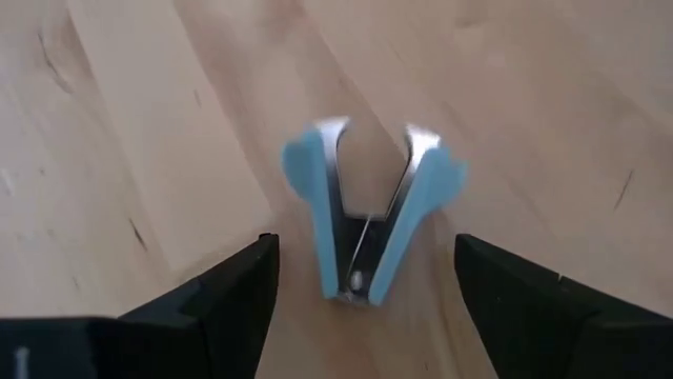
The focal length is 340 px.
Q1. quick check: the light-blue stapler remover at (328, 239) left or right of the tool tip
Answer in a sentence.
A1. To center on the light-blue stapler remover at (328, 239), the arm must translate left.

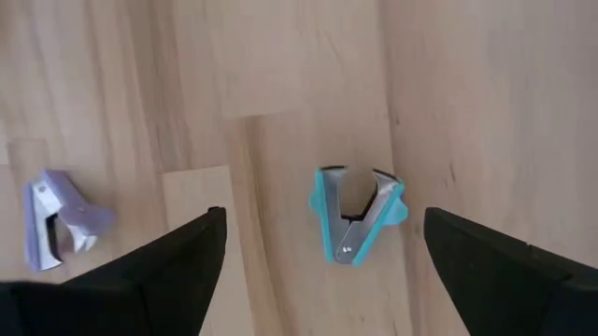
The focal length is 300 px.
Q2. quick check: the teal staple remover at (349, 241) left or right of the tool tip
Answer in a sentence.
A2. To center on the teal staple remover at (349, 241), the arm must translate right.

